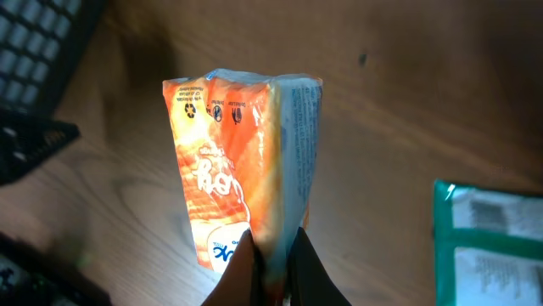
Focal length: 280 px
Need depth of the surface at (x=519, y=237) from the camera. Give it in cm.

28.6cm.

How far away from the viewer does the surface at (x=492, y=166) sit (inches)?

12.4in.

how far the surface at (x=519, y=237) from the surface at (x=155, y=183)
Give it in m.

0.446m.

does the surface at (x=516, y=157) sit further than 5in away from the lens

Yes.

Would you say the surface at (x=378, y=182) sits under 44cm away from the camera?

Yes.

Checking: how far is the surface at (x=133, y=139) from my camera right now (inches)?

16.3in.

